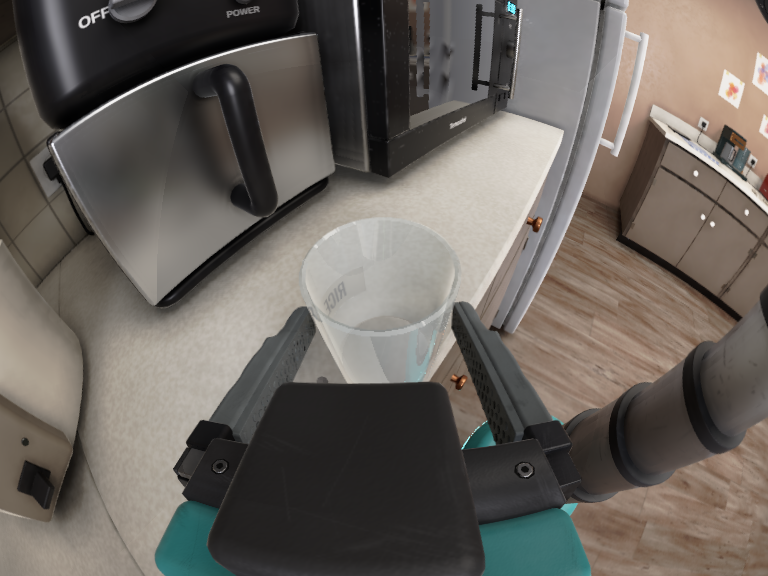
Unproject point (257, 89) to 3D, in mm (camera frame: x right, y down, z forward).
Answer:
(-105, -165, 185)

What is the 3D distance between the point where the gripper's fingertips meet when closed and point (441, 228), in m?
0.144

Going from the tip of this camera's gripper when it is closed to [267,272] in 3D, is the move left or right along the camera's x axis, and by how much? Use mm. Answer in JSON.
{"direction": "left", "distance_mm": 104}

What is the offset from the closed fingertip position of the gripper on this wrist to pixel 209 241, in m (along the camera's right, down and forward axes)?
(-0.152, -0.058, 0.052)

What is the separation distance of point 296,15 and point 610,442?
55.2 cm

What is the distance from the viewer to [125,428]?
145 millimetres

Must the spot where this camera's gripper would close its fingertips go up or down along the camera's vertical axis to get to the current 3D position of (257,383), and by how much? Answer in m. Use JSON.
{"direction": "down", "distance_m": 0.018}

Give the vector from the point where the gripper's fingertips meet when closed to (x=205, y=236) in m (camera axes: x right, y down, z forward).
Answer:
(-0.153, -0.062, 0.047)

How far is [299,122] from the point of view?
239mm

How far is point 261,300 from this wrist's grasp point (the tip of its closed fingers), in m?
0.117

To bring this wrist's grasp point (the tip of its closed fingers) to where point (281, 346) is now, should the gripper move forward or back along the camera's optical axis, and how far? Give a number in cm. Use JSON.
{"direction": "back", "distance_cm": 4.5}

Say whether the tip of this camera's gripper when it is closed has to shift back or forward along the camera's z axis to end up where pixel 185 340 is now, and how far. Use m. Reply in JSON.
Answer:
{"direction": "forward", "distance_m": 0.033}

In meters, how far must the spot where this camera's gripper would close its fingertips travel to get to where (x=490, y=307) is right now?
0.447

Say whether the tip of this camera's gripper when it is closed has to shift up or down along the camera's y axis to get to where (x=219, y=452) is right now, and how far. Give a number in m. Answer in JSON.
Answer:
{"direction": "down", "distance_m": 0.022}

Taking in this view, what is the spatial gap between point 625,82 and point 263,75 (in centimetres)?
246.2

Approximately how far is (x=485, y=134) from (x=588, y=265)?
147.0cm

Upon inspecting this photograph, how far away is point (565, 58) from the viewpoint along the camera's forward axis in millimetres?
416

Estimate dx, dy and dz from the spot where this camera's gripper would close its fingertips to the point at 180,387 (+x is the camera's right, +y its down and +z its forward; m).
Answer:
(-0.154, 0.058, 0.005)

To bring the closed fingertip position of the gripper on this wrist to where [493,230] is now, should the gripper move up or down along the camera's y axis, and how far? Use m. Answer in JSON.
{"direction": "up", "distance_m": 0.075}

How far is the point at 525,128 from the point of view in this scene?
50.3 cm
